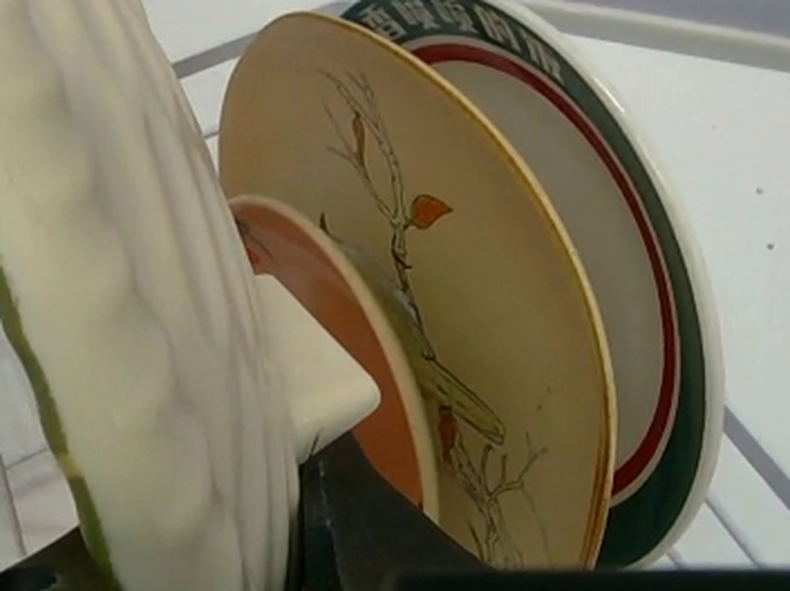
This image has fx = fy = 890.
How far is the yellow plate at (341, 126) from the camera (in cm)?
24.7
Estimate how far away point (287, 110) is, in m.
0.289
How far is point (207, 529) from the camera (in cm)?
6.9
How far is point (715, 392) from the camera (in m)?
0.206
